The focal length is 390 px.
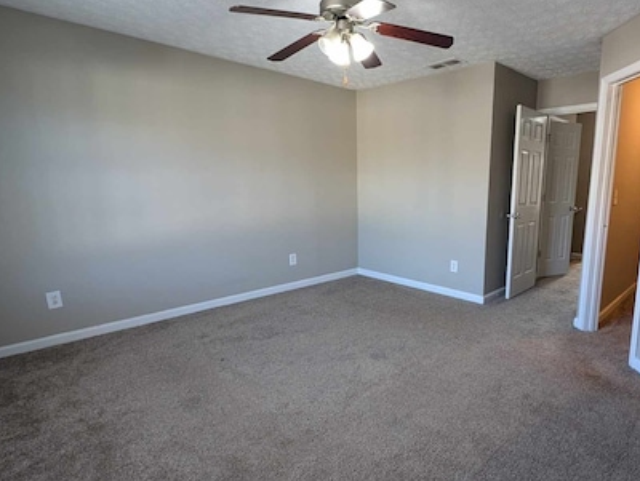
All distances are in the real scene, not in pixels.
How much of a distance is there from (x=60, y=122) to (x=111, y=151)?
0.36m

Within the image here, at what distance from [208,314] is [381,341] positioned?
1.80 metres

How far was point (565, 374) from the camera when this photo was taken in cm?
237

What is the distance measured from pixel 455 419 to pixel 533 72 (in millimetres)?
3663

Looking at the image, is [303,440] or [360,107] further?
[360,107]

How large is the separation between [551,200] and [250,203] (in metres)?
3.76

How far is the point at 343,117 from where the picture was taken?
4893 mm

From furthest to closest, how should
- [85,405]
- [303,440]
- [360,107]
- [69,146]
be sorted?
[360,107], [69,146], [85,405], [303,440]

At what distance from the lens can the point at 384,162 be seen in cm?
477

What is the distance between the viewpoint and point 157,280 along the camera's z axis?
3.88m

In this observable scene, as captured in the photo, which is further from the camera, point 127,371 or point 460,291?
point 460,291

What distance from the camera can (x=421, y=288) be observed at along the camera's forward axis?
4.48 meters

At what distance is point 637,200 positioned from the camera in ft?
11.6

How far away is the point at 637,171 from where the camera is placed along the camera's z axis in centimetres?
341

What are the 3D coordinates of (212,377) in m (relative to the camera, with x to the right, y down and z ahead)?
(-0.68, 0.93, 2.77)

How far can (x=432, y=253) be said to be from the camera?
434 centimetres

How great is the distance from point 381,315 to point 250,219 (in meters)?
1.75

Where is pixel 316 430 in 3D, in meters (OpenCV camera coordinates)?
(0.01, 1.02, 2.09)

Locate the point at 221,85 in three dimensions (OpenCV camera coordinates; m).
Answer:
(-0.87, -1.49, 3.99)

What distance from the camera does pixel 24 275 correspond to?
332cm

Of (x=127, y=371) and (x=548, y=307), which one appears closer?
(x=127, y=371)

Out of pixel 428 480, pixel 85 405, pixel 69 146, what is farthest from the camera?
pixel 69 146

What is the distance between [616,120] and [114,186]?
163 inches
